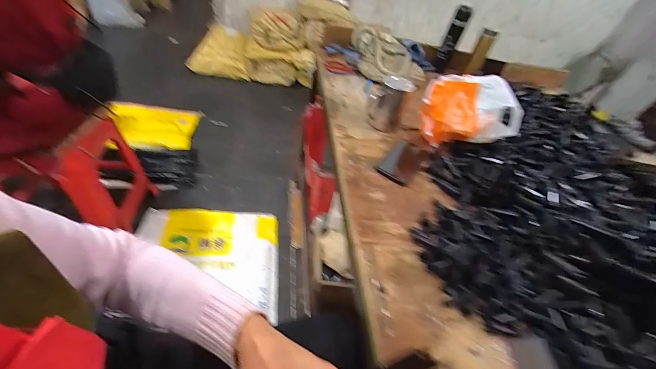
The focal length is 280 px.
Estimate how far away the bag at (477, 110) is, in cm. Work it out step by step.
Opposite edges: (420, 111), (523, 111)
True size ≈ 24.4 cm
Apparent size = 523 - 420 = 103 px
Depth = focal length * true size / apparent size = 280 * 24.4 / 103 = 66.3 cm
